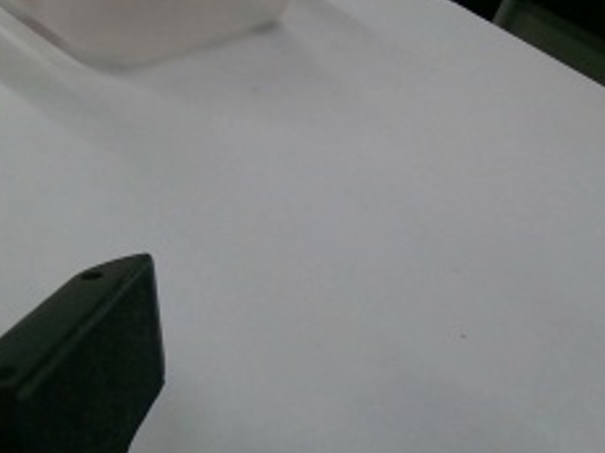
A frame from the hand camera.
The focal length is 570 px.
does the camera sit more than 0.4 m from the spot at pixel (x=362, y=111)
no
how far away is the spot at pixel (x=451, y=310) from the camera in this shot
Report lengths in meters. Answer in a sentence.
The depth at the spot at pixel (x=451, y=310) is 0.194 m.
The spot at pixel (x=273, y=383) from the spot at pixel (x=362, y=111), distance, in meters? Answer in a sentence.
The real-world distance between the spot at pixel (x=273, y=383) and the spot at pixel (x=362, y=111) is approximately 0.160 m.
What's the difference between how far the spot at pixel (x=286, y=155) is and how far the spot at pixel (x=477, y=315) is from the camera, in meters? Answer in a sentence.
Seen from the camera, the spot at pixel (x=286, y=155) lies further off than the spot at pixel (x=477, y=315) by about 0.036 m.
Which one is closer up, the spot at pixel (x=273, y=383) or the spot at pixel (x=512, y=121)? Answer in a sentence.
Of the spot at pixel (x=273, y=383) and the spot at pixel (x=512, y=121), the shallower in depth is the spot at pixel (x=273, y=383).
depth of the spot at pixel (x=289, y=323)
Report lengths in meters. Answer in a sentence.
Looking through the camera, the spot at pixel (x=289, y=323) is about 0.172 m away.
